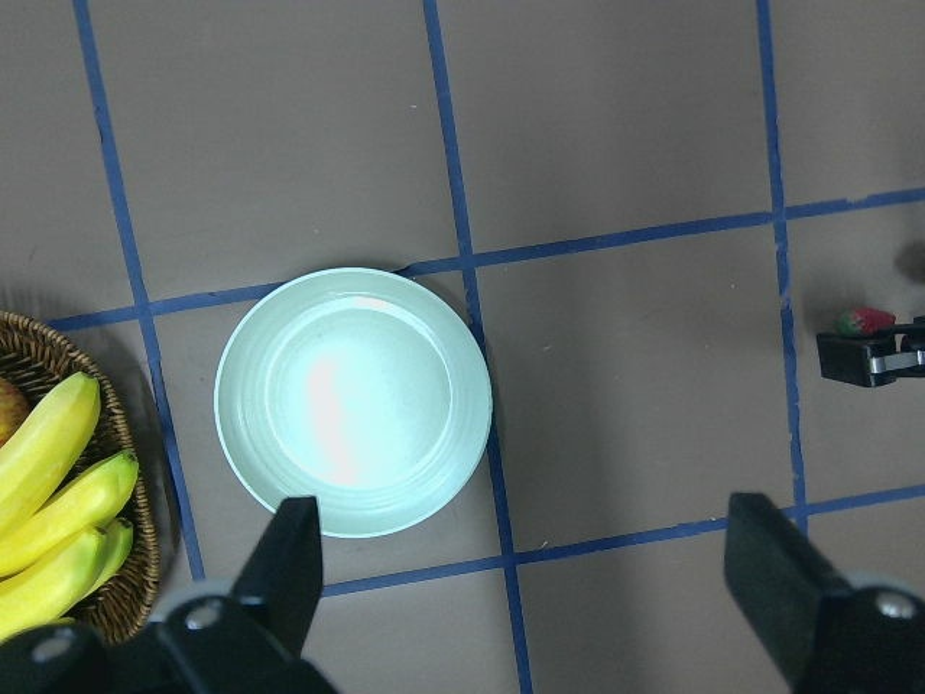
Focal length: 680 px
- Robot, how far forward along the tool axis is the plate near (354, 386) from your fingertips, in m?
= 0.332
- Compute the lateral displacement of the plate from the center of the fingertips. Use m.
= 0.107 left
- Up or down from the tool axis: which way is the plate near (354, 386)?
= down
